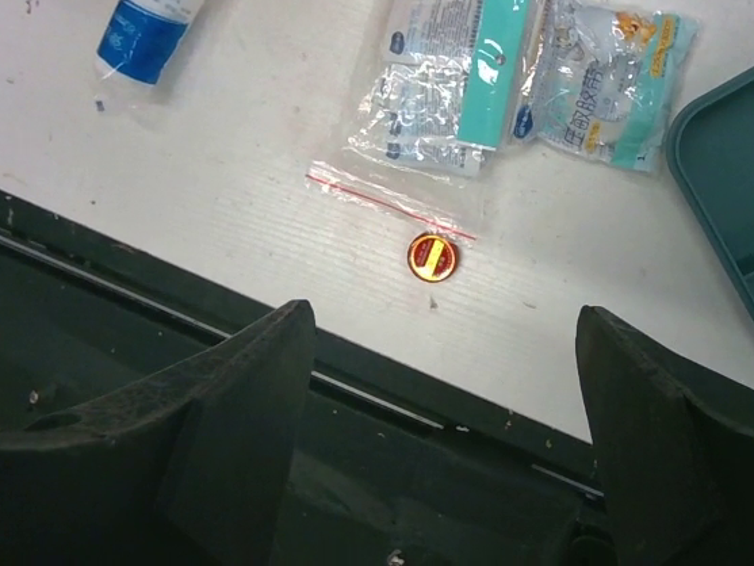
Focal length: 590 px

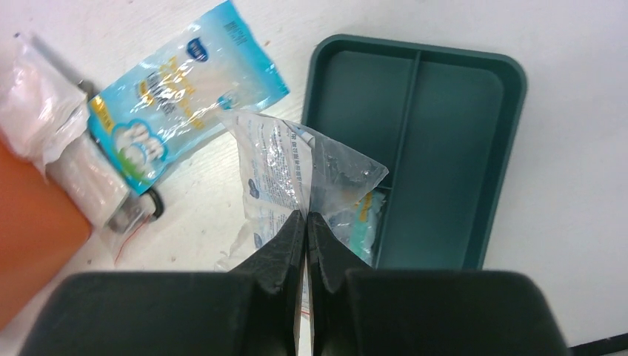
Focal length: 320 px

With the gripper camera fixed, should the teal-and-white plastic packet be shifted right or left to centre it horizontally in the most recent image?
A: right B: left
A
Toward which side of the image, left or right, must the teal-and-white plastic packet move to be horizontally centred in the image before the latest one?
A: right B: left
B
